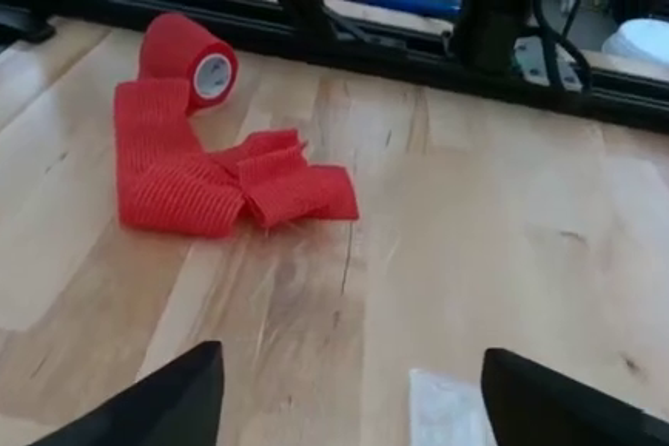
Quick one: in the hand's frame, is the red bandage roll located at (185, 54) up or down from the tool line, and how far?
Up: 78 millimeters

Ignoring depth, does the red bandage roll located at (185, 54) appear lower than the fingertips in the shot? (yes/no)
No

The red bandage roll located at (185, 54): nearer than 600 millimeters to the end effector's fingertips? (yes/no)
Yes

